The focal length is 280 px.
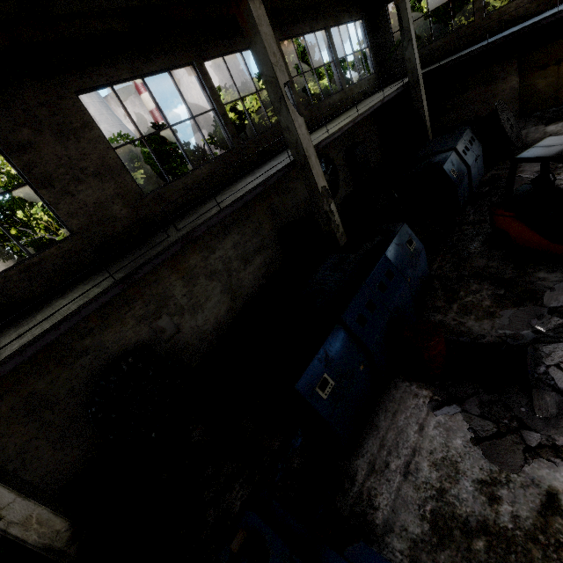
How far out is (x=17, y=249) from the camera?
13.9 metres

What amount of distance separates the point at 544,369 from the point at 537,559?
251 centimetres

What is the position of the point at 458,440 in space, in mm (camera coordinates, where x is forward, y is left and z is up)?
(4422, -2784, -2494)

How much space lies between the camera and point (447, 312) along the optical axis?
6523mm

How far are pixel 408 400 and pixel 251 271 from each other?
6753 mm

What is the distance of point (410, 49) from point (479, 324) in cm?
1347

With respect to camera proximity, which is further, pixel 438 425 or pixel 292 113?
pixel 292 113

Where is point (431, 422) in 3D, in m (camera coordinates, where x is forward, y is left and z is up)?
(4.79, -2.55, -2.40)

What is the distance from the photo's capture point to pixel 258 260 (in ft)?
34.9

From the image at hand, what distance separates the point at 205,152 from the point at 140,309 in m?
17.8

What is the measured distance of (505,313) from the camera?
586 cm

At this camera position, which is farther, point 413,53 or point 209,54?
point 413,53

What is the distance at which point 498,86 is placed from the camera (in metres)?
14.3

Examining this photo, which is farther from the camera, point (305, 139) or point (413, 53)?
point (413, 53)

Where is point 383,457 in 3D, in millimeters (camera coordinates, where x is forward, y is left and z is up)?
(4668, -1685, -2925)

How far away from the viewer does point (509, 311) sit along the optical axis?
5855 mm

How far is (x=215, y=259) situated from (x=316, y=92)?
1451 cm

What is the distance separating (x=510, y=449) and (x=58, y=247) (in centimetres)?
930

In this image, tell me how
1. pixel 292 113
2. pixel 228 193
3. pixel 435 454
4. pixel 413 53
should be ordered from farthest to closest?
pixel 413 53
pixel 228 193
pixel 292 113
pixel 435 454

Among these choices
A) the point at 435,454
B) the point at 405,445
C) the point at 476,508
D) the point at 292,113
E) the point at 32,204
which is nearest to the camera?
the point at 476,508

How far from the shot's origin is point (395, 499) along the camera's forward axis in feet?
13.6

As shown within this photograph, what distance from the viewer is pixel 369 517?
411cm

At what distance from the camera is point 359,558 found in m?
2.63
